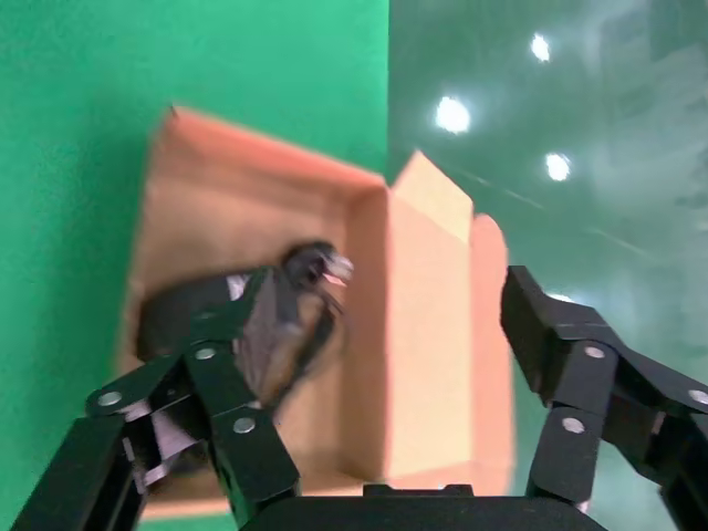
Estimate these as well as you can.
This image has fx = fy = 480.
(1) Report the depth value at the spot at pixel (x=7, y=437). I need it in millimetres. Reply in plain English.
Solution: 252 mm from the camera.
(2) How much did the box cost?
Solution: I can't tell the box's price from a photo.
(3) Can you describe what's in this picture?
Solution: An open brown cardboard box with a dark object and a black cable inside sits on a green surface, with black gripper parts in the foreground.
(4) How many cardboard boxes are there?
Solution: Just one.
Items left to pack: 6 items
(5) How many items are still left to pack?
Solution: There are 6 items left to pack.
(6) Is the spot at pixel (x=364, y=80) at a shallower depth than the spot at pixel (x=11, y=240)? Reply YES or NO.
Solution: NO.
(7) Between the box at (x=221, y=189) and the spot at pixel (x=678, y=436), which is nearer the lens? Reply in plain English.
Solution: The closer one is the spot at pixel (x=678, y=436).
